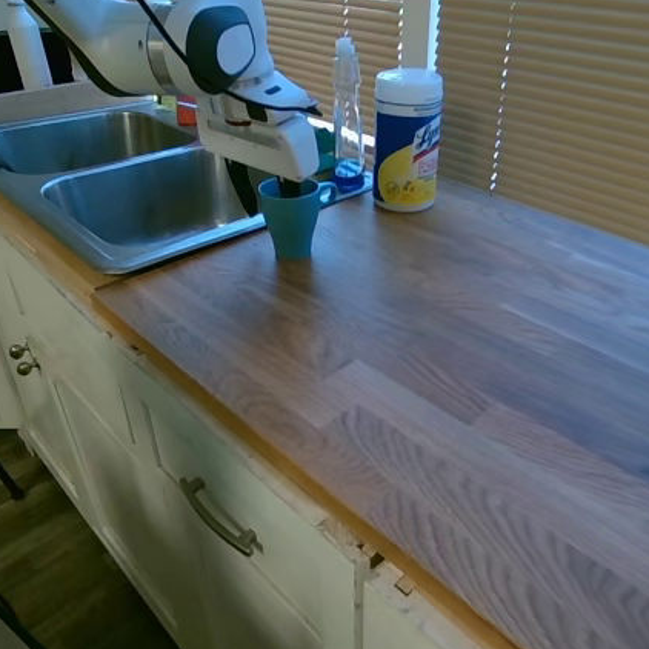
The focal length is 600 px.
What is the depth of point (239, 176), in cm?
84.0
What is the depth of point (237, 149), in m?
0.794
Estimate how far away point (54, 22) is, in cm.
57.7
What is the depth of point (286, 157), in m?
0.734
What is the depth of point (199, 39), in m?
0.584
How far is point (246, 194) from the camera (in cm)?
86.4
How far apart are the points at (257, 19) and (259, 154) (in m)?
0.162
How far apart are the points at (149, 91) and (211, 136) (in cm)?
17.8
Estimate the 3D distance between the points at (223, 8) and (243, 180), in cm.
27.4
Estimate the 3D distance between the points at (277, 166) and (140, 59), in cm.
20.6
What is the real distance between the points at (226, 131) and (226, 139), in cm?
1.0
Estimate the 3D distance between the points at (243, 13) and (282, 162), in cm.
17.6
